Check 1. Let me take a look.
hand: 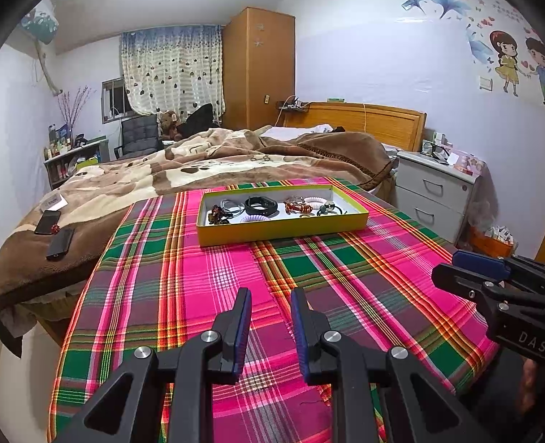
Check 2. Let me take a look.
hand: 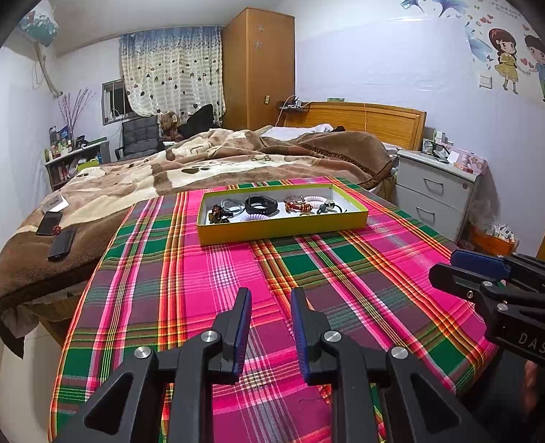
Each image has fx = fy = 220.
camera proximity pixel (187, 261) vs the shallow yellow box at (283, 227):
Pixel (187, 261)
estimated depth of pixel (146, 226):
37.7 cm
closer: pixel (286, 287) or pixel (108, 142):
Pixel (286, 287)
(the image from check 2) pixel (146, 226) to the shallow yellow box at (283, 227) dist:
25.9 cm
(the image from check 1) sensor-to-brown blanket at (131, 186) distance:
74.4 cm
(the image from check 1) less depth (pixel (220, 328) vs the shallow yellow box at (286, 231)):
Pixel (220, 328)
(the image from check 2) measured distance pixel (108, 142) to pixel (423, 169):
289.9 cm
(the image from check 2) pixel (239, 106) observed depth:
212.4 cm
